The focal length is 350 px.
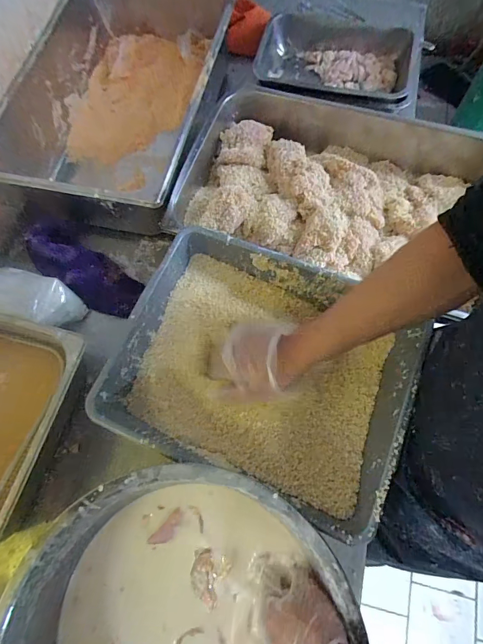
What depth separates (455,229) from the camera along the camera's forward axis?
32.3 centimetres

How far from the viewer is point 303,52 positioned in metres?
0.729

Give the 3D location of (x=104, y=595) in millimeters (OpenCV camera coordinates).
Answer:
(-172, 345, 439)

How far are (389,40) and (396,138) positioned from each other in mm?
249

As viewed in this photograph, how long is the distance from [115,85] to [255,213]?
455mm

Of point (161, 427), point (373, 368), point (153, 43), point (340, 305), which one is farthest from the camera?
point (153, 43)

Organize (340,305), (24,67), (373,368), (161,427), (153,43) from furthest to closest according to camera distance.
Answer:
(153,43), (24,67), (373,368), (161,427), (340,305)

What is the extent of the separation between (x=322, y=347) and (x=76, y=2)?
0.773m

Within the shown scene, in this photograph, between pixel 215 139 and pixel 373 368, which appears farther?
pixel 215 139

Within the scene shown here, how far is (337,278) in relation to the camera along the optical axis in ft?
1.544

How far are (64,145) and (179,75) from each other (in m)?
0.276

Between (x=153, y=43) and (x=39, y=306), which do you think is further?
(x=153, y=43)

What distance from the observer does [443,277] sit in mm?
340

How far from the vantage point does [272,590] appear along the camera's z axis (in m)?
0.383

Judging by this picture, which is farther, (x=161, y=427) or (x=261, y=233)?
(x=261, y=233)

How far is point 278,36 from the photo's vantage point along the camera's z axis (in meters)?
0.692

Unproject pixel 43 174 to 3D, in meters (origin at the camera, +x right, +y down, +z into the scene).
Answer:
(-0.381, -0.285, 0.670)

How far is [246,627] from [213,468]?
0.676 ft

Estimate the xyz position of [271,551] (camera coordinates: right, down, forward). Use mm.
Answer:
(36, 278, 423)

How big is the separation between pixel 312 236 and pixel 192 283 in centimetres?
19.6

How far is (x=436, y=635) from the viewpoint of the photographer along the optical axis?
1067 mm

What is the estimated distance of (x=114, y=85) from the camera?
2.367 ft

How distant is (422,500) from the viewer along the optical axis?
14.31 inches
